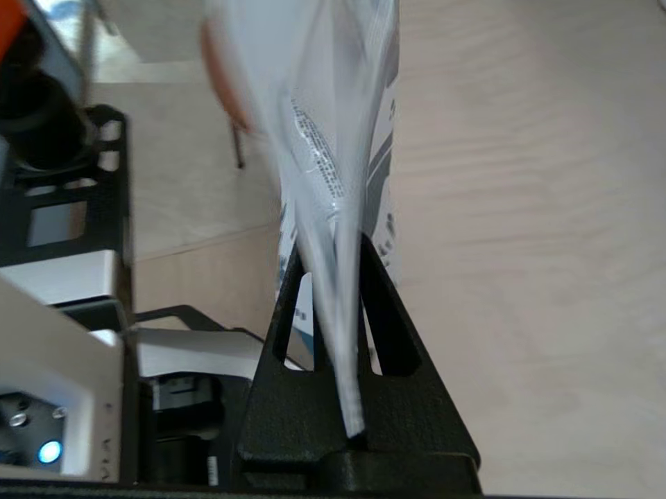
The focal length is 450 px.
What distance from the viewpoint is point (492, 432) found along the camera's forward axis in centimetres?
19.3

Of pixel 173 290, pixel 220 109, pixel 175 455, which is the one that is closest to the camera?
pixel 175 455

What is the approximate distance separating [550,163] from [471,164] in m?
0.044

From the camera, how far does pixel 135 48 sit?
1713 millimetres

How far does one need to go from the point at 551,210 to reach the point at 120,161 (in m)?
0.463

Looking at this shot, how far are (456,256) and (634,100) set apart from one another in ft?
0.530

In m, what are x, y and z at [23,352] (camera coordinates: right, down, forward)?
(-0.194, 0.065, 0.262)

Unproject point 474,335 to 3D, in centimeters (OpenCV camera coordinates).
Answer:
(6.6, 4.1, 21.6)

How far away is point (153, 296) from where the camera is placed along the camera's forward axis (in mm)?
1128

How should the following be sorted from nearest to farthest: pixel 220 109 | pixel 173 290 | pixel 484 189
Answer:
pixel 484 189
pixel 173 290
pixel 220 109

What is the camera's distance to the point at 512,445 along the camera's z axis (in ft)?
0.624

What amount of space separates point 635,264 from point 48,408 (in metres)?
0.448

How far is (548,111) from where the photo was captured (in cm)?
28.9

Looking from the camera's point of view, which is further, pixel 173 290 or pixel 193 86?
pixel 193 86

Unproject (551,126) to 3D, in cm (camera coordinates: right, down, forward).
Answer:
(13.2, -7.5, 28.3)

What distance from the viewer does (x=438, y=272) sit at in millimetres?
235

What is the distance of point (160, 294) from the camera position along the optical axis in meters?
1.131

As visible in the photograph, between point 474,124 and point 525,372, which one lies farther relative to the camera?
point 474,124

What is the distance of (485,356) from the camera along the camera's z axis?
211 millimetres

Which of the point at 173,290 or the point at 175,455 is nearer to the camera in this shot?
the point at 175,455

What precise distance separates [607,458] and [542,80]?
0.229 m

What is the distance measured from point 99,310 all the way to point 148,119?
1.256 meters

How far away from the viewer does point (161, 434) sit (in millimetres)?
774
